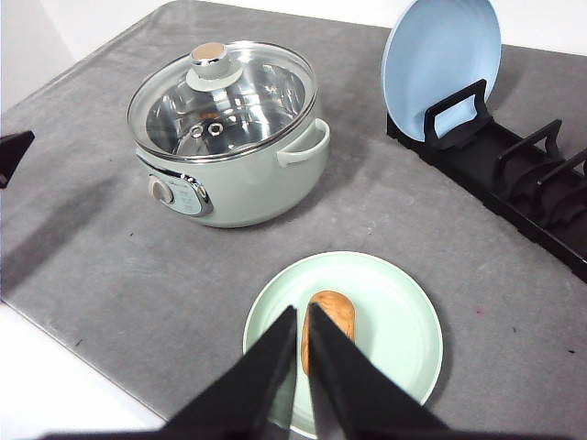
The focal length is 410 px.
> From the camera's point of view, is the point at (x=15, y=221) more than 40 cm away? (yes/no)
Yes.
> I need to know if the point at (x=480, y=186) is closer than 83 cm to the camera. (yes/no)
Yes.
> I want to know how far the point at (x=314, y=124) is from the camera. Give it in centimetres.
The point at (x=314, y=124) sits about 49.1 cm away.
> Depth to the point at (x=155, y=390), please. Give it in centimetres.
It's about 43.6 cm away.
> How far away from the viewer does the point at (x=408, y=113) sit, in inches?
22.6 in from the camera.
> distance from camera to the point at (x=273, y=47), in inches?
Approximately 22.7 in.
